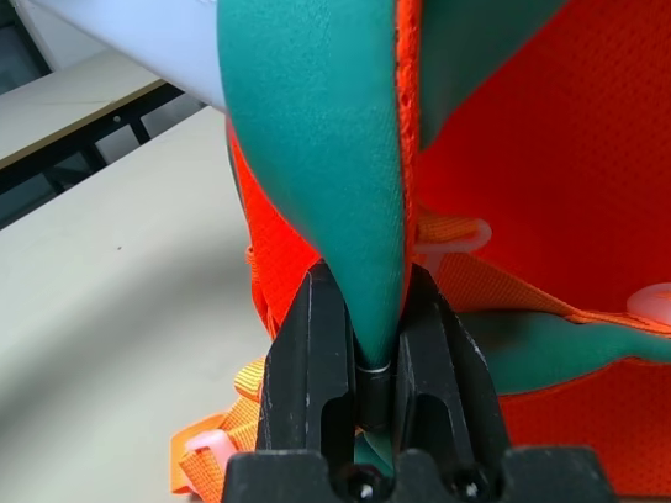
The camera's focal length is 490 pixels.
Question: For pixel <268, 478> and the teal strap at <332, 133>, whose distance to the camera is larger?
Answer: The teal strap at <332, 133>.

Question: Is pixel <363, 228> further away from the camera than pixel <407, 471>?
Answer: Yes.

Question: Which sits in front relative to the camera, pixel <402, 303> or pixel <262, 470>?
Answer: Pixel <262, 470>.

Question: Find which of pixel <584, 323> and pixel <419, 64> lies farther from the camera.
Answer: Pixel <584, 323>.

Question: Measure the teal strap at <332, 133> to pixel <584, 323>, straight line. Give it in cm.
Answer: 8.9cm.

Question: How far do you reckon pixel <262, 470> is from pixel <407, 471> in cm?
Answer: 1.9cm.

